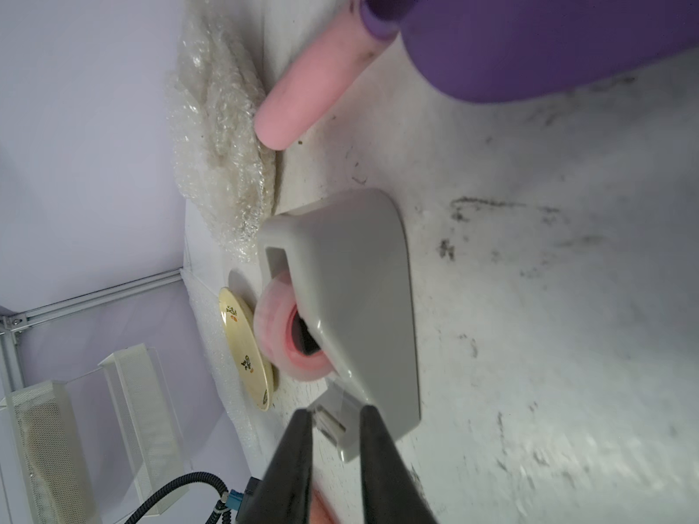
Am I right that the grey tape dispenser at (354, 295) is closer to the camera than the cream plate at (246, 349), or not? (Y/N)
Answer: Y.
What distance separates the surface at (60, 228) from the camera in mm? Tell me briefly.
Answer: Around 463 mm.
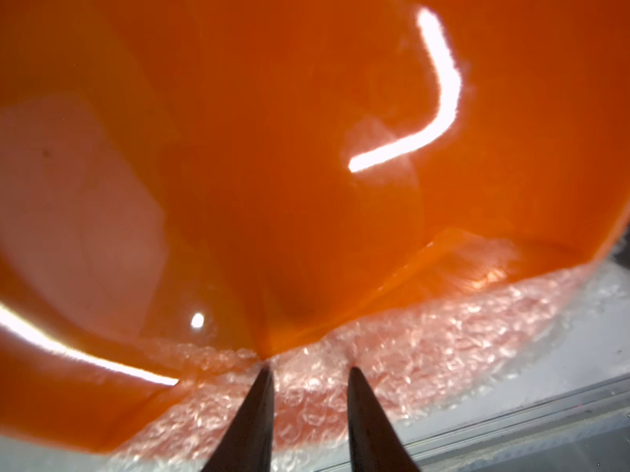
What distance separates the surface at (259, 406) from the camera in mm? Tell me briefly.
Answer: Around 74 mm.
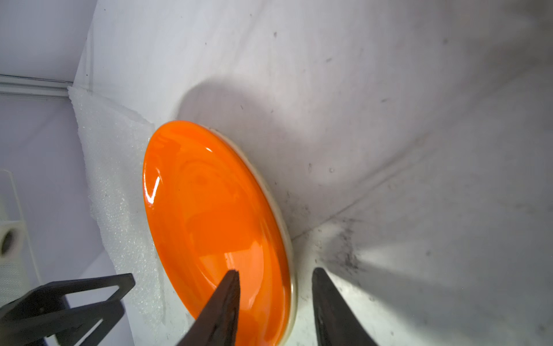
What distance separates the surface at (456, 176) from the camera in mm? Tell me briefly.
Answer: Around 64 mm.
